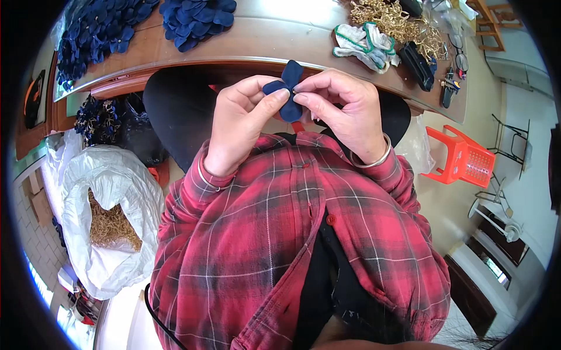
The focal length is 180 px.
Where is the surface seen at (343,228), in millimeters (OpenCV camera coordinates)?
(55, 58, 166)

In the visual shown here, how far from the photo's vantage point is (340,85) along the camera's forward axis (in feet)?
0.527

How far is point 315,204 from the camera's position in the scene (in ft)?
0.552

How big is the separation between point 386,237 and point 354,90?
15.1 cm

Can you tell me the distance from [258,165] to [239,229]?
0.439ft

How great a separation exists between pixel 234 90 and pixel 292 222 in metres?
0.150

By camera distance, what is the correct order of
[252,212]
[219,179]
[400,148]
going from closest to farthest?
[252,212], [219,179], [400,148]

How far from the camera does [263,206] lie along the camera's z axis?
0.174 meters

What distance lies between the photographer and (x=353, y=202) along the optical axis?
17.9cm

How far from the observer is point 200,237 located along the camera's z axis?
17.0 centimetres

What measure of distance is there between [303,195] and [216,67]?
13.85 inches

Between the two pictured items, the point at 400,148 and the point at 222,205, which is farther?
the point at 400,148

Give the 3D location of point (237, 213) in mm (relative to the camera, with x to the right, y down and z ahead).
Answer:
(-53, 46, 180)

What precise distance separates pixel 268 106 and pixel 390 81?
0.862 ft

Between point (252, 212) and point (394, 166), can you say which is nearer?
point (252, 212)

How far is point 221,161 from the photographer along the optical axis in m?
0.195

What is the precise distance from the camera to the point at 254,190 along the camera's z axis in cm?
20.8

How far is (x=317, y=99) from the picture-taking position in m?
0.185

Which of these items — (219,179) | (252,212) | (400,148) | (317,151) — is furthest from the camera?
(400,148)

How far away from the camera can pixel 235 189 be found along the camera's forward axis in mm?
243

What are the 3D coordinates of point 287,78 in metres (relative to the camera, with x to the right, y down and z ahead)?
(-0.001, -0.099, 0.179)

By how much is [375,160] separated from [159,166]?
79.6 cm
